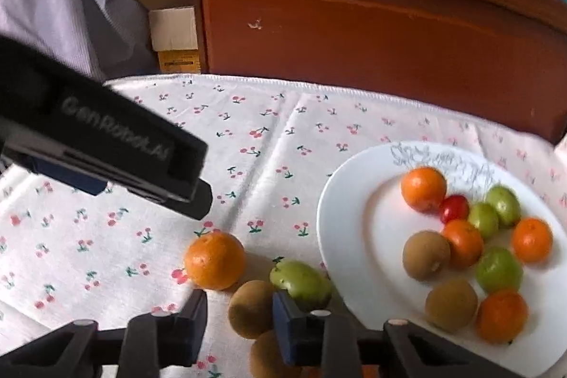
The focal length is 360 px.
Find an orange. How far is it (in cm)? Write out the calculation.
Location: (215, 259)
Opposite edges: (184, 260), (245, 260)
Span in the image = 245 - 184 = 61 px
Actual span: about 3.4 cm
Distance from the camera = focal length * actual span / span in the image = 360 * 3.4 / 61 = 20.1 cm
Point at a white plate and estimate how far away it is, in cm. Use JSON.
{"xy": [366, 222], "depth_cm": 22.2}
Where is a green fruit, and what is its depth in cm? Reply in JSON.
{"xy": [499, 272], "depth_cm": 16.0}
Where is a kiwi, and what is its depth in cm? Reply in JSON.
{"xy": [427, 250], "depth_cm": 17.8}
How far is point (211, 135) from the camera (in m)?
0.316
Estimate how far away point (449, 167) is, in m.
0.253
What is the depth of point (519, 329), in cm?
13.7
